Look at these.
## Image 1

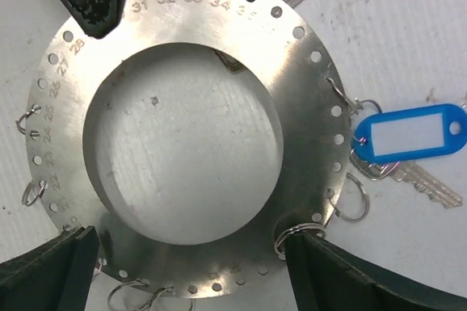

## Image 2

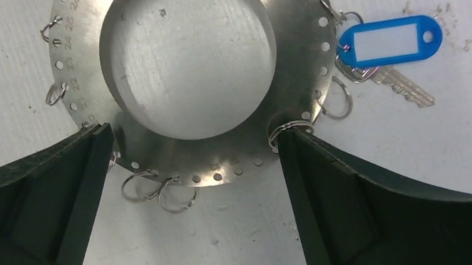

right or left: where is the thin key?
right
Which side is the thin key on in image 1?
right
